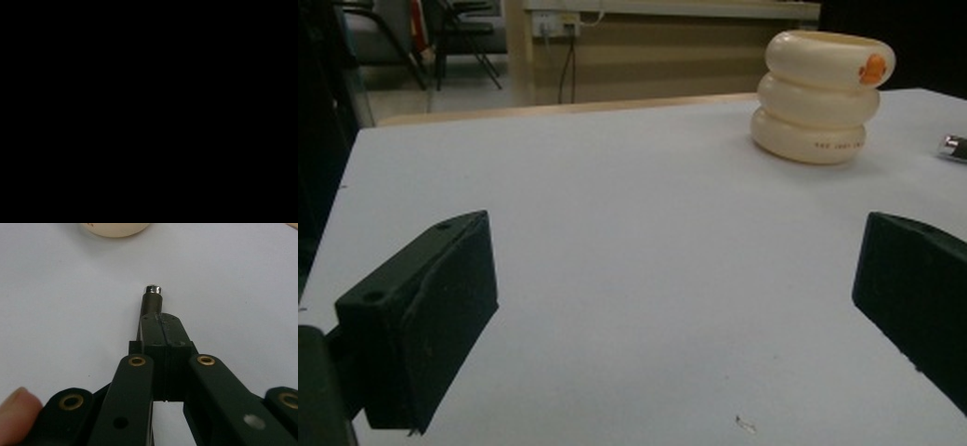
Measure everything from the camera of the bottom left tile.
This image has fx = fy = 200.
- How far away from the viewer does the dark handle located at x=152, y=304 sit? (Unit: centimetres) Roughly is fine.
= 19
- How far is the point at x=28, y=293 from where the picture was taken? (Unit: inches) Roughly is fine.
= 8
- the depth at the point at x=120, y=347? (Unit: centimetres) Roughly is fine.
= 18
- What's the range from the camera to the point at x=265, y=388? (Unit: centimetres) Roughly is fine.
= 17
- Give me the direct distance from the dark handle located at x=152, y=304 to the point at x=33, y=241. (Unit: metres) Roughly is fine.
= 0.17
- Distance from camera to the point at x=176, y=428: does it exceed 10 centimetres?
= yes
